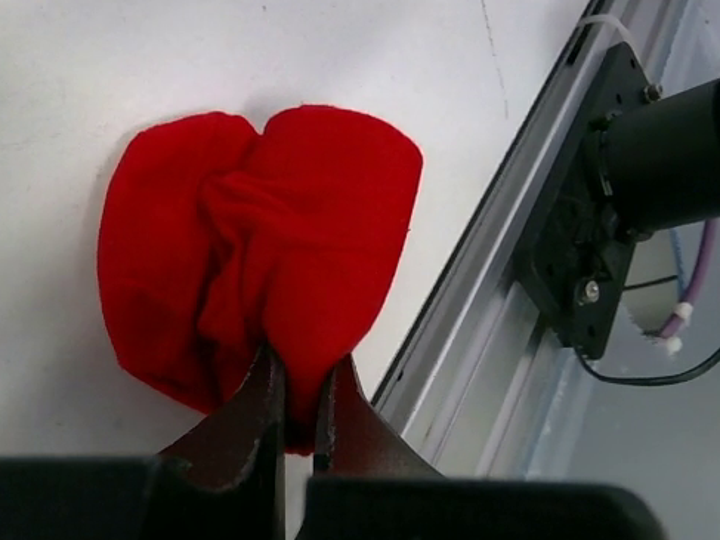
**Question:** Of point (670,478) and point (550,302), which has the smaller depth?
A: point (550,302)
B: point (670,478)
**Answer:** A

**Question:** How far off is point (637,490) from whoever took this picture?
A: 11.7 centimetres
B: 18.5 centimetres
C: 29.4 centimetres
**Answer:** C

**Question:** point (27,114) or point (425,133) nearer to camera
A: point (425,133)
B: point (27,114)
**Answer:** B

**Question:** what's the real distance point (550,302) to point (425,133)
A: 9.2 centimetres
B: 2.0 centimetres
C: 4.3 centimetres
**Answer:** A

